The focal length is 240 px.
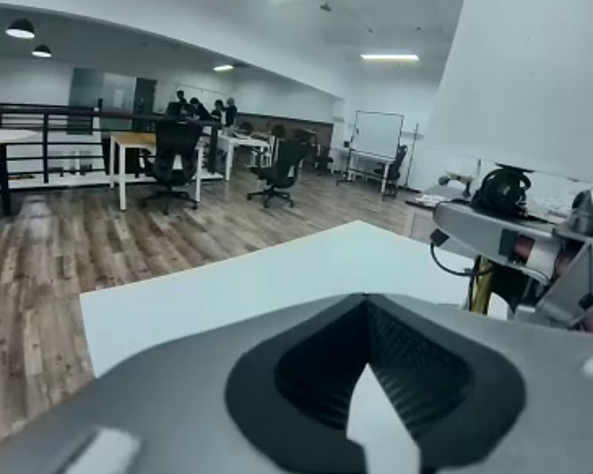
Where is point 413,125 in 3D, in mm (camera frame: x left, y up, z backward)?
(-2424, 2305, -4380)

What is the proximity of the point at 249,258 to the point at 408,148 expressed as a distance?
16.804 feet

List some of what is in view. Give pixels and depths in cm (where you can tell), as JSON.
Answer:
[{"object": "shade", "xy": [523, 64]}, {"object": "table", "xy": [246, 301], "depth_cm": 49.9}]

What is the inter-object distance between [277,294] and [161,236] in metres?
1.992

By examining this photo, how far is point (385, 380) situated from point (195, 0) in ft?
14.102

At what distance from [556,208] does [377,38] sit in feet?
14.277

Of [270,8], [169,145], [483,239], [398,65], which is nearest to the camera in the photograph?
[483,239]

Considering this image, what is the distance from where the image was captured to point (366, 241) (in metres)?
0.806

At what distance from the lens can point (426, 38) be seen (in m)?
3.021

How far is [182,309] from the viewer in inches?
17.85

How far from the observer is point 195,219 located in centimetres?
257.3

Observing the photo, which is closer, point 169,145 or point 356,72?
point 169,145

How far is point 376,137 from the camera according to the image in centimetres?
431.9

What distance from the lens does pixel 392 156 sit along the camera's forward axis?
165.23 inches

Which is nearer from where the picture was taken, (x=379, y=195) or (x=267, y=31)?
(x=267, y=31)

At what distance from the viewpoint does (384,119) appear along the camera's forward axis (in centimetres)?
408.7

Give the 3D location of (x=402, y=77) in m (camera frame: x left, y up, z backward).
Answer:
(-2.169, 3.409, -4.160)

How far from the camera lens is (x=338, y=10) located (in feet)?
9.690
